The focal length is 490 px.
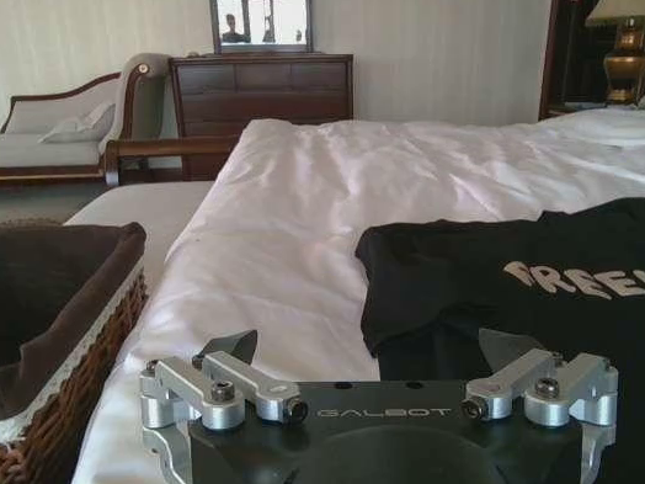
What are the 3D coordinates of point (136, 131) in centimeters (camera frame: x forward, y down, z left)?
(292.1, -66.4, 111.1)

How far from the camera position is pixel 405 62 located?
353.1cm

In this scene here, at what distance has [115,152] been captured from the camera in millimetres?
1700

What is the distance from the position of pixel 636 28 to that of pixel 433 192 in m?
2.267

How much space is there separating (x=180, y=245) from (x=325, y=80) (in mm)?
2714

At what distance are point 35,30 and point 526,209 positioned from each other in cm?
362.7

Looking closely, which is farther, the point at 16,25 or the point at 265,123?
the point at 16,25

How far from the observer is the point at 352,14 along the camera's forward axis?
338.8 cm

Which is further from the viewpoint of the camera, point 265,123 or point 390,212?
point 265,123

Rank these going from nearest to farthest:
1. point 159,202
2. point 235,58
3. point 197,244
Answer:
point 197,244 < point 159,202 < point 235,58

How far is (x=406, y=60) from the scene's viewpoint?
11.577ft

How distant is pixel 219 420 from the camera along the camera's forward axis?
12.7cm

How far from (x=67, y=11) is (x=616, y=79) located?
3.401m

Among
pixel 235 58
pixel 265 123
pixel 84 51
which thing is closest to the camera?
pixel 265 123

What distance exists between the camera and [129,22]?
10.799 ft

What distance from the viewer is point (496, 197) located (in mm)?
805

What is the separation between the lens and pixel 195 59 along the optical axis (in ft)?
9.776

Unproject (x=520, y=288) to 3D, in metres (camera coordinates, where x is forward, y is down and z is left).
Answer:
(0.467, 0.046, -0.193)

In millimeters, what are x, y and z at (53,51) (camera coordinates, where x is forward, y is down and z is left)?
(3311, -1297, 1823)

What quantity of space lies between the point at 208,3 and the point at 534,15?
7.764 ft

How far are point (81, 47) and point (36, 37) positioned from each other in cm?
28.6

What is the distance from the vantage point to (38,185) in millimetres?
2996

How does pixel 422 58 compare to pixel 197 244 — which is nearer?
pixel 197 244
